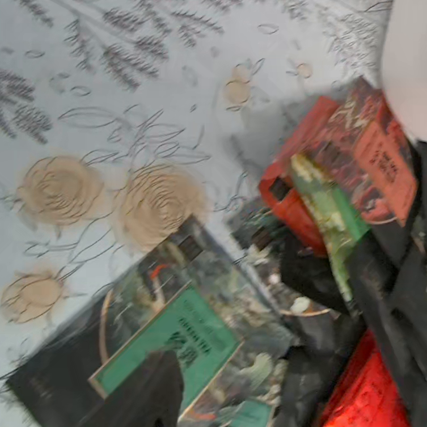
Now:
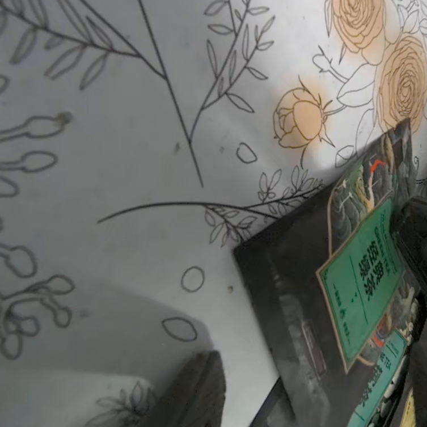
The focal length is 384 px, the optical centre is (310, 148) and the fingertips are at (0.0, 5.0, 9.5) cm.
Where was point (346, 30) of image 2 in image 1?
[54, 215]
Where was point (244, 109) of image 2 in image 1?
out of view
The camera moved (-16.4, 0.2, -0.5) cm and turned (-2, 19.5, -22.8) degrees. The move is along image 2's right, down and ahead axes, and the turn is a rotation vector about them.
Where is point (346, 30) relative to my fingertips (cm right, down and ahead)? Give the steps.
In image 1: (54, 215)
Lens distortion: small
Corrected for the turn = (54, 215) rotated by (2, -19.5, 22.8) degrees = (-206, 47)
Shift in x = -206 - 346 = -552 px
Pixels from centre = -206 - 310 = -516 px
Depth = (focal length · move right - pixels from centre · move ahead) / shift = (384 · (-16.4) - (-516) · (-0.5)) / (-552) = (-6297.6 - 258) / (-552) = -6555.6 / (-552) = 11.9 cm
Right of the camera ≈ 1.1 cm
Down from the camera ≈ -3.4 cm
Offset = (right, down, depth) - fingertips = (1.1, -3.4, 11.9) - (0.0, 5.0, 9.5) = (1.1, -8.4, 2.4) cm
Would closing now pinch that exact spot? no
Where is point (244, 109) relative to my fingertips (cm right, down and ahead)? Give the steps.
In image 1: out of view, so can't triangulate
Estimated depth ≈ 9.5 cm
Right of the camera = (x - centre x) · depth / focal length = (244 - 310) · 9.5 / 384 = -1.6 cm
Down from the camera = (y - centre y) · depth / focal length = (109 - 148) · 9.5 / 384 = -1.0 cm
Offset = (right, down, depth) - fingertips = (-1.6, -1.0, 9.5) - (0.0, 5.0, 9.5) = (-1.6, -6.0, 0.0) cm
Would closing now pinch that exact spot? no
